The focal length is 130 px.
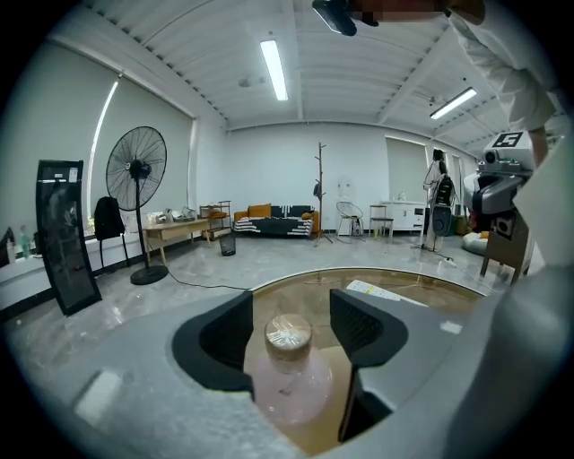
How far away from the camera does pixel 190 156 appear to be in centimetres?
217.3

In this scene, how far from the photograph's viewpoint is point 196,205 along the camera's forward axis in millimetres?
2306

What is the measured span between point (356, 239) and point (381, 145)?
2494mm

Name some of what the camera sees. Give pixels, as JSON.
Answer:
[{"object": "container", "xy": [289, 368]}]

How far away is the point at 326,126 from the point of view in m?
2.754

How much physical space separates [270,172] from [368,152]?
241.4 centimetres

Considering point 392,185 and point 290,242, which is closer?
point 290,242

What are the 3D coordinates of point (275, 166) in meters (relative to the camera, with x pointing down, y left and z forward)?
(-1.442, 0.309, 3.022)

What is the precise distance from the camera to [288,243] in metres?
2.319

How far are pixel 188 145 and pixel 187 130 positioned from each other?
0.323 metres

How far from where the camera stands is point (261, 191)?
3.139 metres

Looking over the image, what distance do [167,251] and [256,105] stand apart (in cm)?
337.6

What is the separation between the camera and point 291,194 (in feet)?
10.119

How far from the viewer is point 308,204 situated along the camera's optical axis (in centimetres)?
308.4

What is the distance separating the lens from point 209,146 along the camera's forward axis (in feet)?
8.036

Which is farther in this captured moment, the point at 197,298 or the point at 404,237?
the point at 404,237

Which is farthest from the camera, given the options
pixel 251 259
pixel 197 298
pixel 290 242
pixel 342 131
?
pixel 342 131

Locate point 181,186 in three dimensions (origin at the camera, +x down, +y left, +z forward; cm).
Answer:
(-78.3, 203.1, 211.1)
